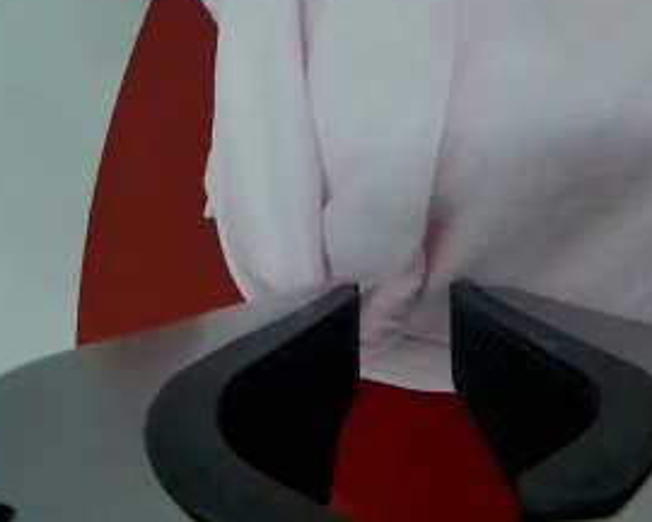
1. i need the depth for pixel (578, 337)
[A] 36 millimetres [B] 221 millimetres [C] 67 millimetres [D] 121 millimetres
[C] 67 millimetres
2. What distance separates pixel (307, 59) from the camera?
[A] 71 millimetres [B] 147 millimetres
[B] 147 millimetres
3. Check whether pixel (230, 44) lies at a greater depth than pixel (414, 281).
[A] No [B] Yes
[B] Yes
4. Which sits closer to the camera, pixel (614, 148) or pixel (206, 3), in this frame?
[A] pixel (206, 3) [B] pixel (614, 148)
[B] pixel (614, 148)
